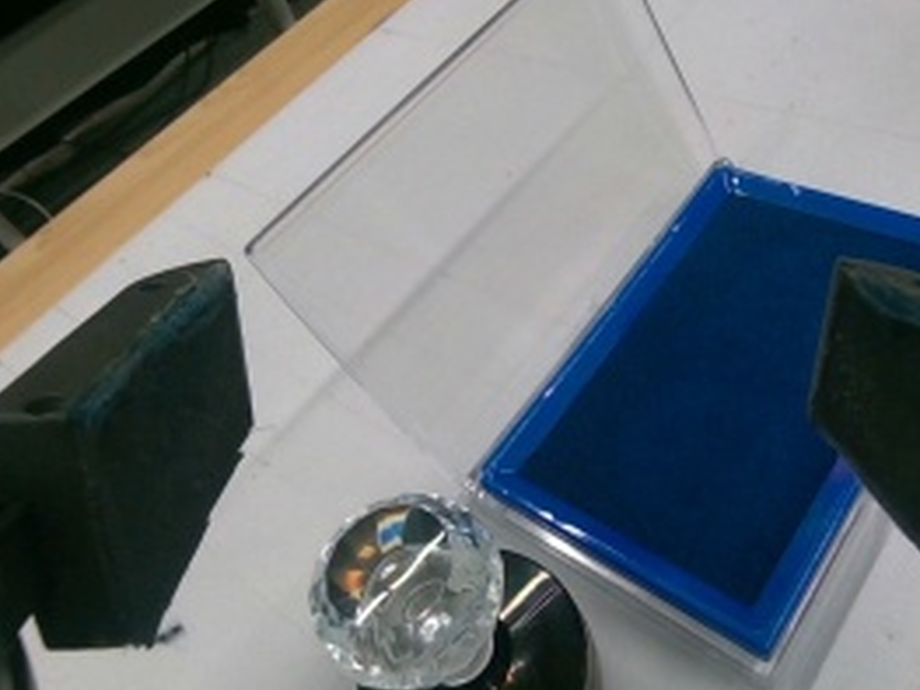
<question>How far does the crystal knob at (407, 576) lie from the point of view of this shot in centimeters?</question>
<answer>13.0 centimeters</answer>
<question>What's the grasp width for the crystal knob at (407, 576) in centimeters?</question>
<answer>3.3 centimeters</answer>
